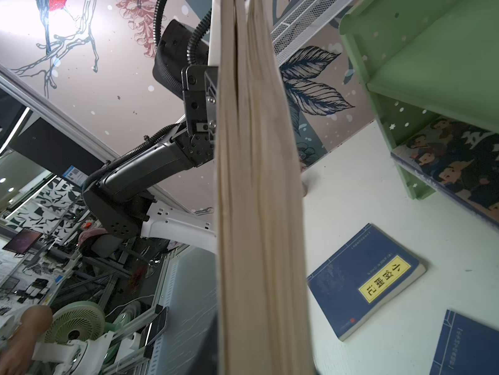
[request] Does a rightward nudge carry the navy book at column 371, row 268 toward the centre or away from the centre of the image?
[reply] away from the centre
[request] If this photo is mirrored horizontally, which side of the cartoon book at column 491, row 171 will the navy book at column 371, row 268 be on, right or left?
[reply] right
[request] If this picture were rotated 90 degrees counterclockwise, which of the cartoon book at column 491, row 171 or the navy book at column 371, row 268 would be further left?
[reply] the cartoon book
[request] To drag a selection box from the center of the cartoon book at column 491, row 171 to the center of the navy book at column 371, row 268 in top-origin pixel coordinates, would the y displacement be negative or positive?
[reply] positive
